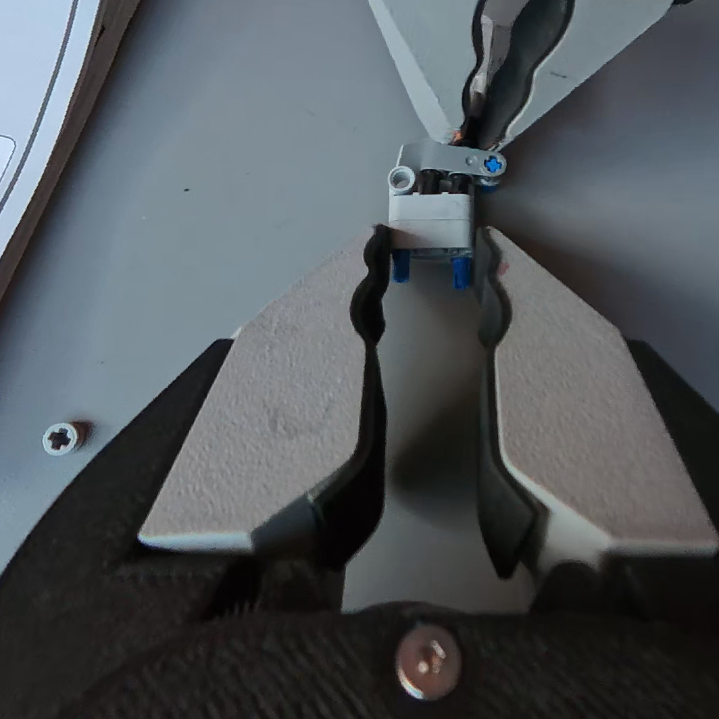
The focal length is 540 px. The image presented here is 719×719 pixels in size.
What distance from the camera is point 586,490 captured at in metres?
0.069

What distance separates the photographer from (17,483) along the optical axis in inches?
5.76

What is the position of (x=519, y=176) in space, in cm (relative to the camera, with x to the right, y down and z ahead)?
(5.0, -5.7, 15.5)

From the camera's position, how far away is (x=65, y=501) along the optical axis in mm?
77

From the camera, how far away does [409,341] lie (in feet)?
0.493

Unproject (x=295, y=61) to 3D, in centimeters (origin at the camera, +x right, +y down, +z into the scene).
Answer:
(-1.8, -9.1, 15.8)

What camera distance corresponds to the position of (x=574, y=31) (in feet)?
0.310

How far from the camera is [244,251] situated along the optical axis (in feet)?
0.500

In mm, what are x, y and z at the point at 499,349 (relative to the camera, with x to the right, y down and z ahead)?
(24, -2, 90)

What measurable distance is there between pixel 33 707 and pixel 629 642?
0.182 feet

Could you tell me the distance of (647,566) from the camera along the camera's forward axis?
6.2cm

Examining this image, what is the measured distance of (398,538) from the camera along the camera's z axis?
0.146 meters

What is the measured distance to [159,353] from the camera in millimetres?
149
